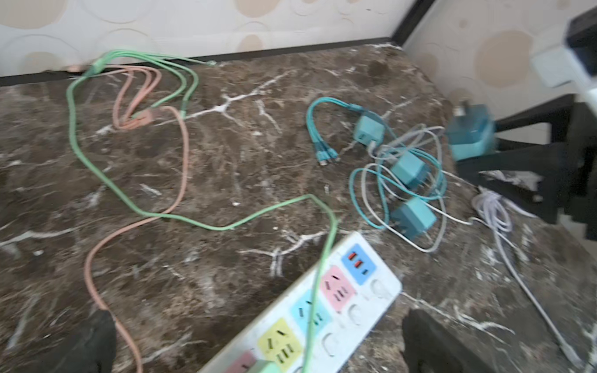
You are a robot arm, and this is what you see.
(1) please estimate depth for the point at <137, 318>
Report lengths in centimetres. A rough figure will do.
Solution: Approx. 27cm.
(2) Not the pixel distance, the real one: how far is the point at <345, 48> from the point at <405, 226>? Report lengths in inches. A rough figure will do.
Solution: Approx. 15in.
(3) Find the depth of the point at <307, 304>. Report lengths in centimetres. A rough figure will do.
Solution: Approx. 31cm.
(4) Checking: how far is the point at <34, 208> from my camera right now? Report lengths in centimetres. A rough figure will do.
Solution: Approx. 27cm.
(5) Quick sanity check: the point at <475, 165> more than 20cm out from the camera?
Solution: Yep.
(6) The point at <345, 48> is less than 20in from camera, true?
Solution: Nope.
